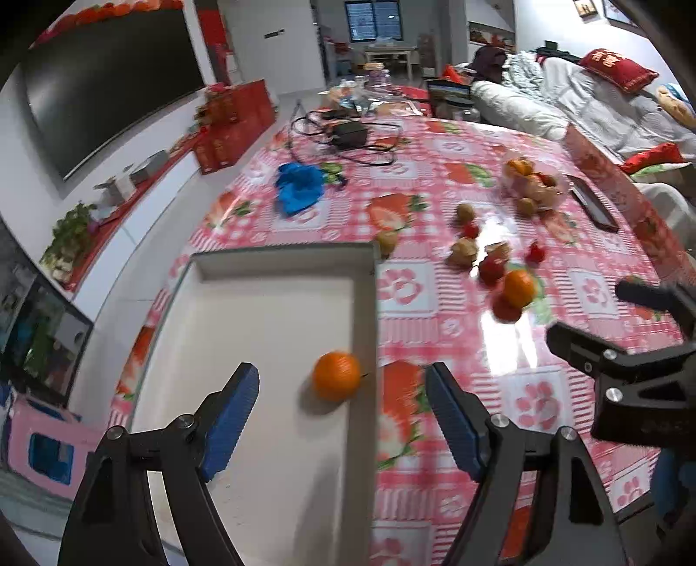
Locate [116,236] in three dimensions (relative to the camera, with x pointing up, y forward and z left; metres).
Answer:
(0.346, 1.090, 1.279)

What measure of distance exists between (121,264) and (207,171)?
112.0 cm

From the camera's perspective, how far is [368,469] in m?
0.160

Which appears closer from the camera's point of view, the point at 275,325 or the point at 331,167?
the point at 275,325

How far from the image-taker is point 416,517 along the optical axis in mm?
134

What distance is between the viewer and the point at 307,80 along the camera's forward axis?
3315 mm

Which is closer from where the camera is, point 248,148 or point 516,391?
point 516,391

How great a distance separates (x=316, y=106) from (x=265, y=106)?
74.6 centimetres

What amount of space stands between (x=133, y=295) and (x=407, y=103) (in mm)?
1548

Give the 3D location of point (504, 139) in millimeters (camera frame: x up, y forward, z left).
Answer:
(373, 467, -387)

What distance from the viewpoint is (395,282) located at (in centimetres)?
26.0

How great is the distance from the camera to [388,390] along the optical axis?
0.198 metres

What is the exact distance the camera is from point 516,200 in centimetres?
32.2

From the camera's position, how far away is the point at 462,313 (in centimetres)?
22.8

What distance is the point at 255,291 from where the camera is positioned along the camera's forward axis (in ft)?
0.891

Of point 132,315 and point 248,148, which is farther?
point 248,148

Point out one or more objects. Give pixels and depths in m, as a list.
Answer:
- shallow white tray (363, 305): 0.245 m

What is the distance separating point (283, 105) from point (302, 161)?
359.7 cm
